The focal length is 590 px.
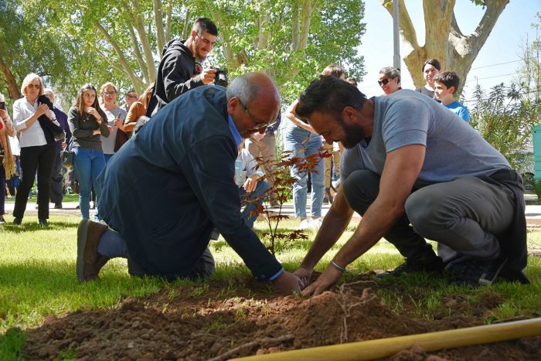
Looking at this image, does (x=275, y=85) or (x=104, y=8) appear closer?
(x=275, y=85)

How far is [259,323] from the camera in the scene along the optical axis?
282 centimetres

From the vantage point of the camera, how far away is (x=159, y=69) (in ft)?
19.4

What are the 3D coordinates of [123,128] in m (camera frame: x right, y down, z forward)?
(-1.96, -0.69, 7.86)

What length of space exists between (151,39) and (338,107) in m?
31.3

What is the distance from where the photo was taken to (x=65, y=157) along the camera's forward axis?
344 inches

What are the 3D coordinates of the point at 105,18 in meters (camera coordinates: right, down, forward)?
(-7.33, -7.21, 26.17)

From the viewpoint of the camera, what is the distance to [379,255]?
533cm

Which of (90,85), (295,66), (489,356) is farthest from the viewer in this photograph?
(295,66)

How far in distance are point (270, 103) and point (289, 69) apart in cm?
1658

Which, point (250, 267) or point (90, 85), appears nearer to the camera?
point (250, 267)

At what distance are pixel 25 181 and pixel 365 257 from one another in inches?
219

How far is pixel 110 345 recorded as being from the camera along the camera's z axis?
2445 mm

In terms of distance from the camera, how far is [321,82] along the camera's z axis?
3475 mm

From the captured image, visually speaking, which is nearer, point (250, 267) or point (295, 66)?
point (250, 267)

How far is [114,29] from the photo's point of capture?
89.8 feet

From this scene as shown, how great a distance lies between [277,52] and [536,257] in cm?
1632

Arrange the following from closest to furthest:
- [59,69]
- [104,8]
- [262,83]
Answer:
[262,83] < [104,8] < [59,69]

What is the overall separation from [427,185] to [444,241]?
366mm

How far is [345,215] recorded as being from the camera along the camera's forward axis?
403cm

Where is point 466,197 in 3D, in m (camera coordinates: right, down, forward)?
(1.16, 0.10, 3.50)

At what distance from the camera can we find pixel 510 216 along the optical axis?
12.1 ft

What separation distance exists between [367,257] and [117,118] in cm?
534
